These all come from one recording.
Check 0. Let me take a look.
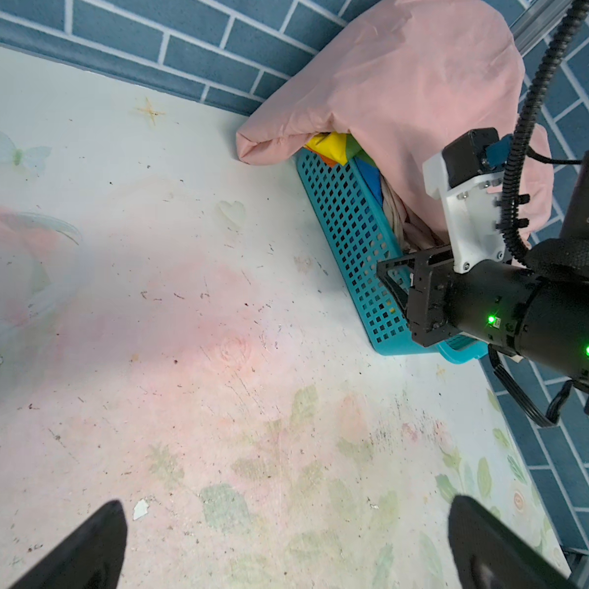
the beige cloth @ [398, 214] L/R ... right
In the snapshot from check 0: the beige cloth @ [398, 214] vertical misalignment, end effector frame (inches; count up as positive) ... 0.9
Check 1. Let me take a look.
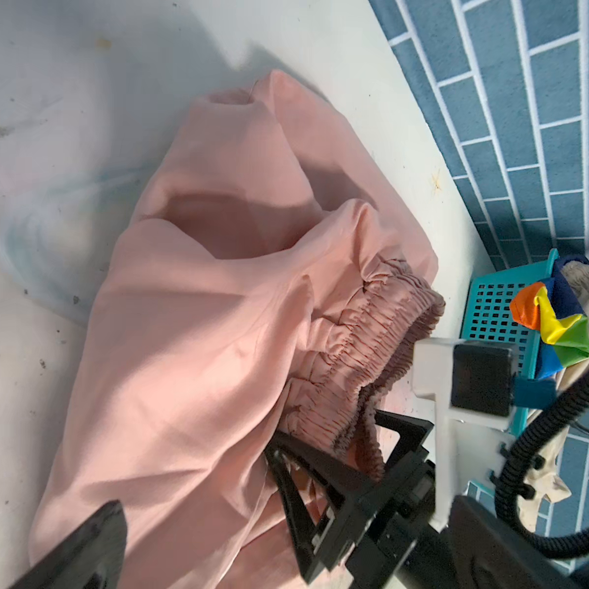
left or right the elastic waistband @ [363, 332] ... right
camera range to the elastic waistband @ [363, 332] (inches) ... 8.4
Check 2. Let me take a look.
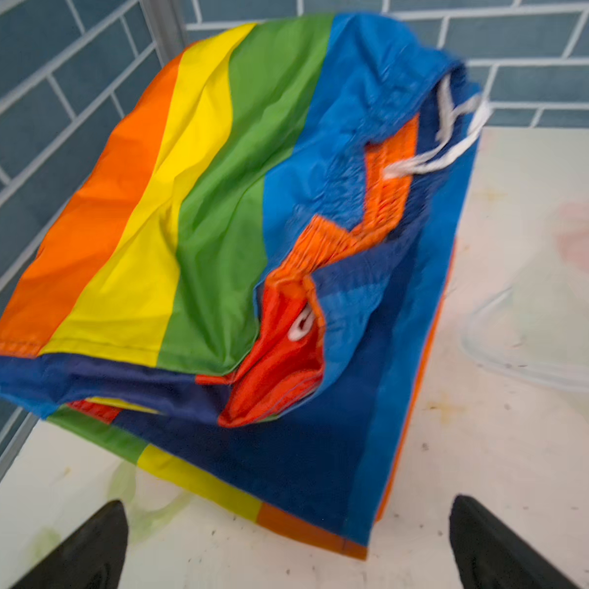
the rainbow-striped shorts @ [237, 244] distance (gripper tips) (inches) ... 5.3
